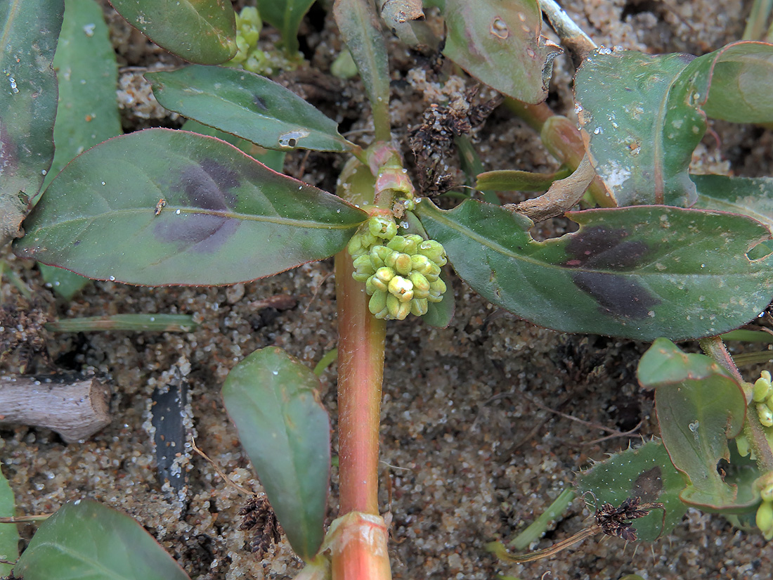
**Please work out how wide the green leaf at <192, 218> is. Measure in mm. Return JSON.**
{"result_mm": 17}

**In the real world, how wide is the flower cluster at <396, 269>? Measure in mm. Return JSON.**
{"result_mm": 9}

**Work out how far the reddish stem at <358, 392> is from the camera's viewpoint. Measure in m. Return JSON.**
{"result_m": 0.099}

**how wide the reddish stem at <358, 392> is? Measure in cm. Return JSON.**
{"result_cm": 0.5}

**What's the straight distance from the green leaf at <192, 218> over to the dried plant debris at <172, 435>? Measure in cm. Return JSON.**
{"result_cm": 3.2}

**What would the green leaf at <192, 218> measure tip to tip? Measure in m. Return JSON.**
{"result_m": 0.036}

